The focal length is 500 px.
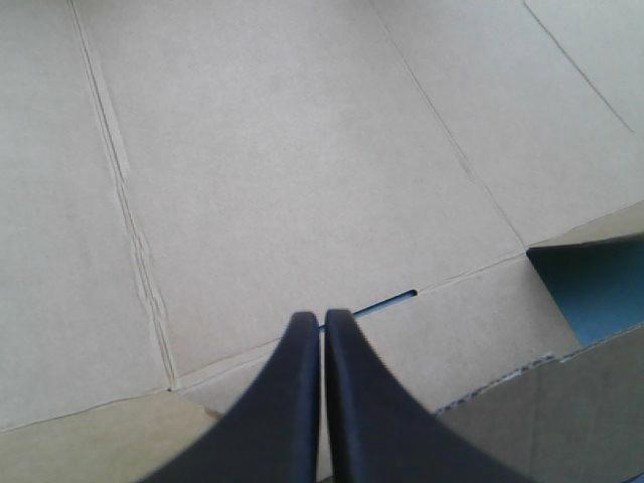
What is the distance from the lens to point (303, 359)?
0.300ft

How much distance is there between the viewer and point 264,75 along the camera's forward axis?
302 mm

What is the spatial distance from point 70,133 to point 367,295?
18.3 cm

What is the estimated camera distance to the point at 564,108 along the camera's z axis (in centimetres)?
30.7

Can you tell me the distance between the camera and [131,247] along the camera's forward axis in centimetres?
24.7

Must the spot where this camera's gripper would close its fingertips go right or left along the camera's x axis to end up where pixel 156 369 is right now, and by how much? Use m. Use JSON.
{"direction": "left", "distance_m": 0.073}

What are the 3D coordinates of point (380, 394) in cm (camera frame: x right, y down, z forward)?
(1.0, 2.8, 8.0)

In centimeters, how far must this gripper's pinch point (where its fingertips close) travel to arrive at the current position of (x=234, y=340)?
12.0

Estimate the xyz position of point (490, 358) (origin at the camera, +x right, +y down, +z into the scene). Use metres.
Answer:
(0.081, 0.067, 0.235)

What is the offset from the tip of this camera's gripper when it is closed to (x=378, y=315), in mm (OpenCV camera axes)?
(28, 16, 120)

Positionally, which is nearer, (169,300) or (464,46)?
(169,300)

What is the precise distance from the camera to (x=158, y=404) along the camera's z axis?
210 millimetres

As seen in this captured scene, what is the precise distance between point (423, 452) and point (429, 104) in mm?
262

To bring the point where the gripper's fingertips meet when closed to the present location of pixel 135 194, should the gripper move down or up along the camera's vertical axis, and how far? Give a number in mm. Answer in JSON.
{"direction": "up", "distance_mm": 43}

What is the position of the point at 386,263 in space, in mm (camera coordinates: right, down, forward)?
(35, 24, 252)

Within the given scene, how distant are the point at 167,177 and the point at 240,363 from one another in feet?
0.349

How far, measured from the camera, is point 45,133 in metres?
0.272

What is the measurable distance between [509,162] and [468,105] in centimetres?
4.4

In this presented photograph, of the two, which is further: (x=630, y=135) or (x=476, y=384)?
(x=630, y=135)

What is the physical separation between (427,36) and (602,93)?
114mm

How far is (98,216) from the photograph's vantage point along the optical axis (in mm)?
253

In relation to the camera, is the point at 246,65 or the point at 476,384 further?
the point at 246,65

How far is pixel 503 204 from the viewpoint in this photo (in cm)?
27.3

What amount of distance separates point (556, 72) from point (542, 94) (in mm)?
22

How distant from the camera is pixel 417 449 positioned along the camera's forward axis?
0.212 ft
